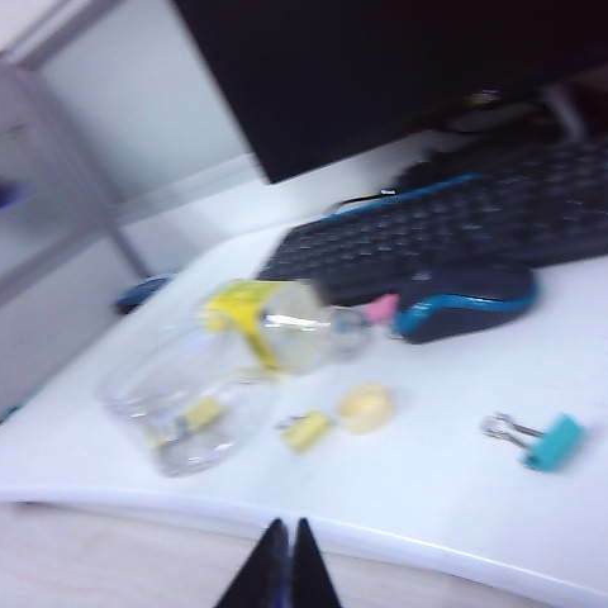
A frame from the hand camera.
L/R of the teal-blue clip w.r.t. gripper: right
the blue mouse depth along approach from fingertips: 24.0 centimeters
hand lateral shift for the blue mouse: right 6.6 centimeters
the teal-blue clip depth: 24.4 centimeters
